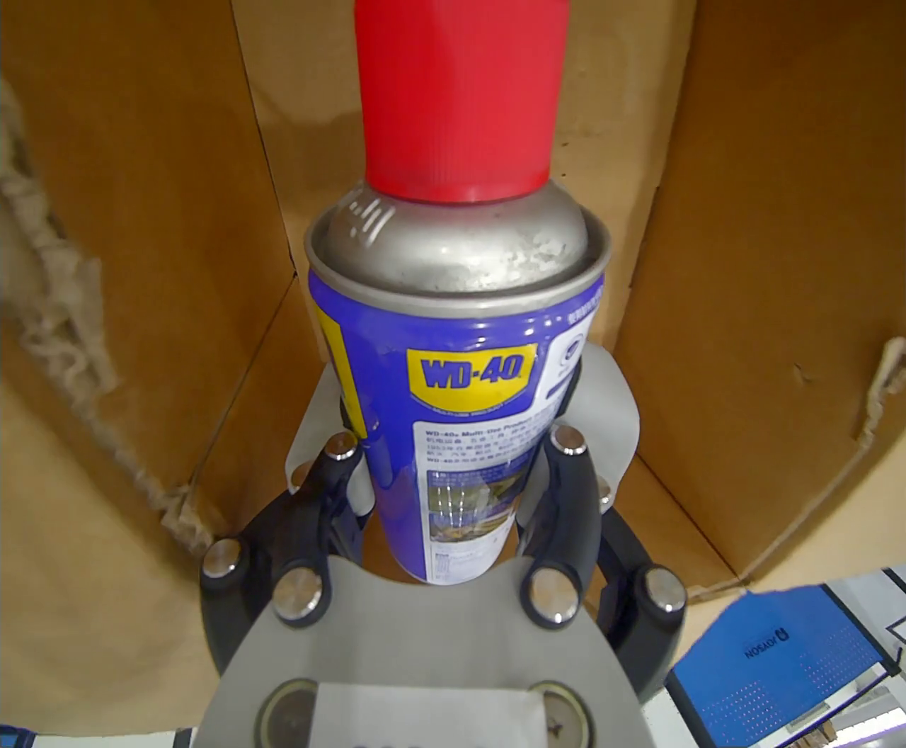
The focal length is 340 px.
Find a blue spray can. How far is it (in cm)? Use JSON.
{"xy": [453, 341], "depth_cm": 5.8}
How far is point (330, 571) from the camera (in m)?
0.064
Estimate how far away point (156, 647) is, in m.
0.080
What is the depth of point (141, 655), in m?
0.080
